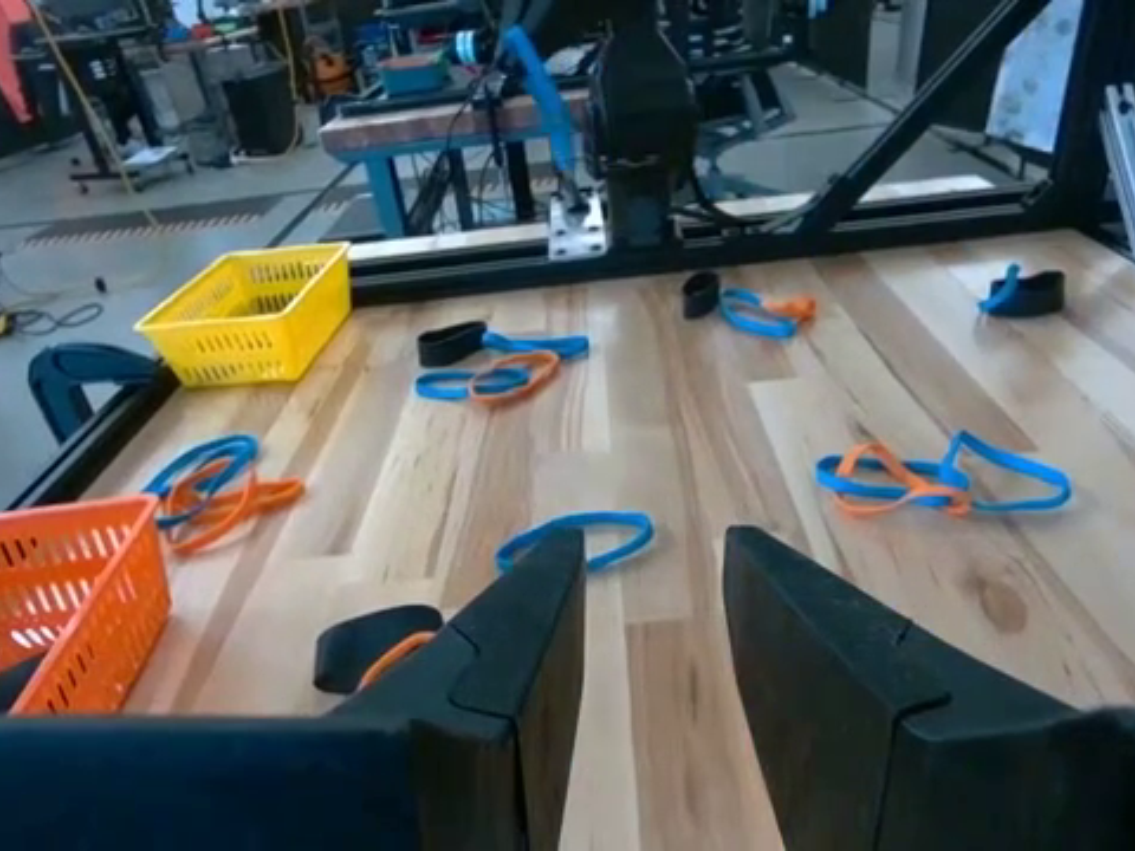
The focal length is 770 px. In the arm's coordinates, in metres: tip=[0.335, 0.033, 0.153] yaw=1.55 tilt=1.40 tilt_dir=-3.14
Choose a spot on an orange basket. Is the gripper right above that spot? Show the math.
Orange basket: at (3, 587)
Going straight down, the gripper lands: below the picture
Error right in the picture ≈ -0.305 m
Error up in the picture ≈ 0.182 m
Picture right, in the arm's axes = (cos(yaw), sin(yaw)) = (cos(1.55), sin(1.55)) = (0.021, 1.000)
Picture up, in the arm's axes = (-sin(yaw), cos(yaw)) = (-1.000, 0.021)
Move = error right × picture right + error up × picture up = -0.305 × (0.021, 1.000) + 0.182 × (-1.000, 0.021) = (-0.188, -0.301) m
Target = tip + move = (0.335, 0.033) + (-0.188, -0.301) = (0.147, -0.268) m
Length of the move = √((-0.188)² + (-0.301)²) = 0.355 m
Lined up (within 0.02 m)? 0.355 ≥ 0.02, so no
